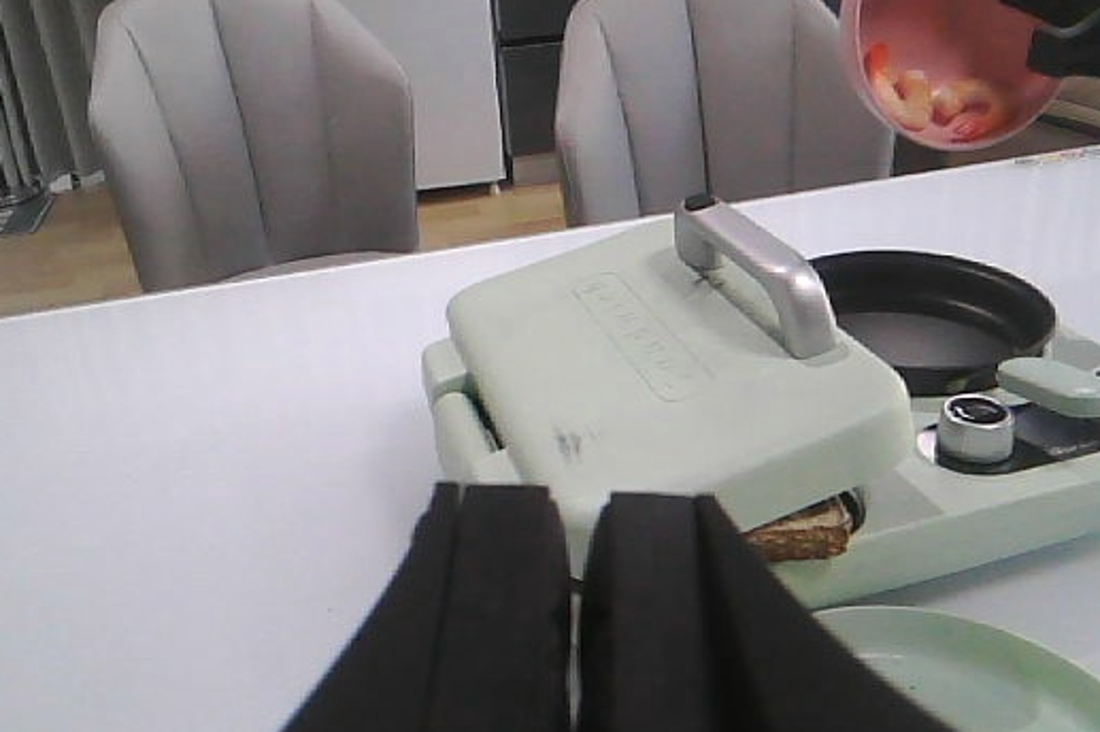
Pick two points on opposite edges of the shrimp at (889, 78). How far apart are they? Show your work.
Actual size ~ 4.9 cm
Edge pixels: (866, 55), (931, 119)
Size in pixels = sqrt((931 - 866)**2 + (119 - 55)**2) = 91 px
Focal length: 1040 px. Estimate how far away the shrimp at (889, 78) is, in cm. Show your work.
Depth = focal length * actual size / size in pixels = 1040 * 4.9 / 91 = 56.0 cm
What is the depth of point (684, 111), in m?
1.49
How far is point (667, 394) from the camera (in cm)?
46.8
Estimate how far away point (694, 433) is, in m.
0.44
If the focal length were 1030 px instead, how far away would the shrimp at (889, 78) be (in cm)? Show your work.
Depth = focal length * actual size / size in pixels = 1030 * 4.9 / 91 = 55.5 cm
